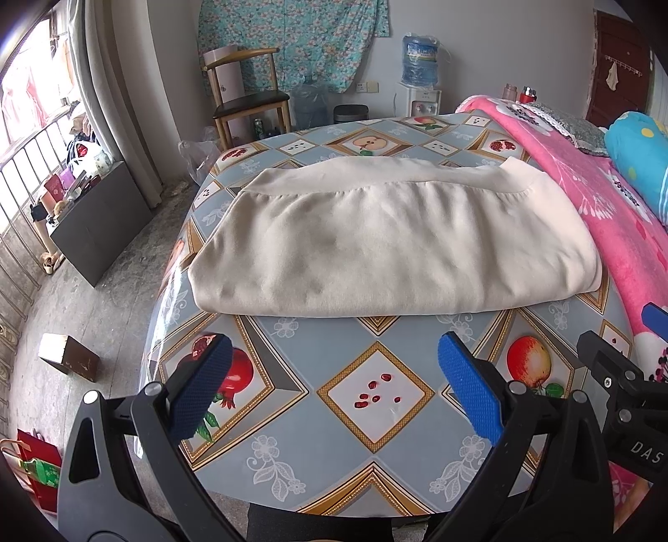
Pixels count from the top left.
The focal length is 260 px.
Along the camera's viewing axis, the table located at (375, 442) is one hundred fifty-five millimetres out.
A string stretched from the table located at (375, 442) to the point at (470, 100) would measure nine hundred twenty-seven millimetres.
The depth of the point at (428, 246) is two hundred thirty-nine millimetres.
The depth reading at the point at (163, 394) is sixty millimetres.
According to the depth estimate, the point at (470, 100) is six hundred thirty-three millimetres from the camera.
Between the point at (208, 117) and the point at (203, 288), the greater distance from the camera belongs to the point at (208, 117).
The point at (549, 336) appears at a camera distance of one hundred eighty-eight millimetres.
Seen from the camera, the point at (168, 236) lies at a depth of one thousand seventy millimetres.
